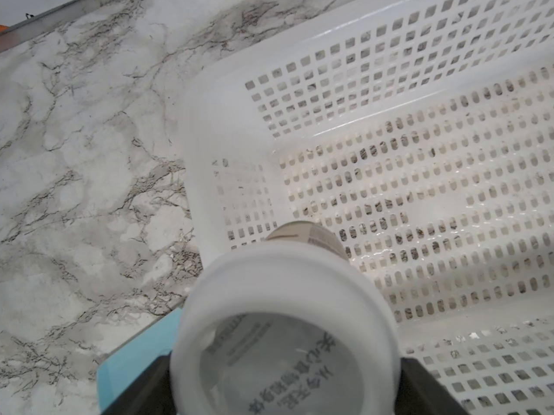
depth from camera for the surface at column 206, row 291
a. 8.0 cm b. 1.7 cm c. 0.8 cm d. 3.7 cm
a. 8.0 cm

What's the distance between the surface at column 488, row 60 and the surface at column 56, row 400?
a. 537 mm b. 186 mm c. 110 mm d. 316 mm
a. 537 mm

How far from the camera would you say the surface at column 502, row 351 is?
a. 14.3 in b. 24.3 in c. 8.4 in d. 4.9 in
c. 8.4 in

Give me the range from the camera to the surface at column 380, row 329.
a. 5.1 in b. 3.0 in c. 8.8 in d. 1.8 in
b. 3.0 in

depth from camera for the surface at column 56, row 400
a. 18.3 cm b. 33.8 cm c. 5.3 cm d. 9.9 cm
b. 33.8 cm

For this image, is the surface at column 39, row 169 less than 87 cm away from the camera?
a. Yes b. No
a. Yes

